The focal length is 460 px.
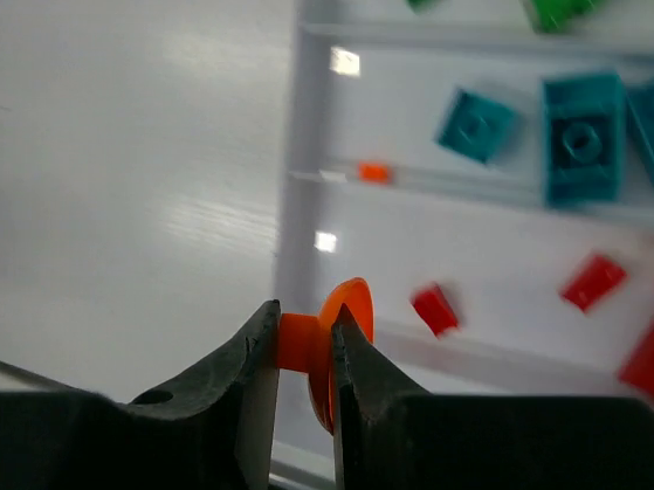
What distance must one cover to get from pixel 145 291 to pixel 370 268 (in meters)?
0.192

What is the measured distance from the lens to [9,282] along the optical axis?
16.73 inches

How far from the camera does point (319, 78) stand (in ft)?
0.914

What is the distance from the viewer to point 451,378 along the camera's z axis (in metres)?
0.278

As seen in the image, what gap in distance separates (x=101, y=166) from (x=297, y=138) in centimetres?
18.2

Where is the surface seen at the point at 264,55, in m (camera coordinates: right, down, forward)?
(-0.040, -0.121, 0.295)

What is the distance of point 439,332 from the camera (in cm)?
28.8

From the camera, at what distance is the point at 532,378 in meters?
0.275

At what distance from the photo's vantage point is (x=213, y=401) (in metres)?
0.069

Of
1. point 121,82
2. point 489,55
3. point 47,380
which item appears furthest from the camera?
point 47,380

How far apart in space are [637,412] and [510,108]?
22.7 cm

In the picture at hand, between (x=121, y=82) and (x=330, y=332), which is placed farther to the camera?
(x=121, y=82)

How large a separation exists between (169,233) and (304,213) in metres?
0.120

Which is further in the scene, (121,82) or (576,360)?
(121,82)

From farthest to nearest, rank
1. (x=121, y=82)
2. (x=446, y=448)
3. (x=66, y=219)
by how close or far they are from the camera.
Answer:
(x=66, y=219)
(x=121, y=82)
(x=446, y=448)

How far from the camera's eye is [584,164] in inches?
8.52

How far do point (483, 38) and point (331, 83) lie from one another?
0.290 feet

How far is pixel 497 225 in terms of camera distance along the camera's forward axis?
0.270 metres

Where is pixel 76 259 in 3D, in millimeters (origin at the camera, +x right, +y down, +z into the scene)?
(-215, 12, 390)

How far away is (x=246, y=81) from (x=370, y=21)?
89 mm

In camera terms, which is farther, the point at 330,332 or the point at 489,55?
the point at 489,55

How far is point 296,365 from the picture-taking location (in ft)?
0.428

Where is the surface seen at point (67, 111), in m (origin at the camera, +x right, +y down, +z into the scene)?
(-0.204, -0.104, 0.357)
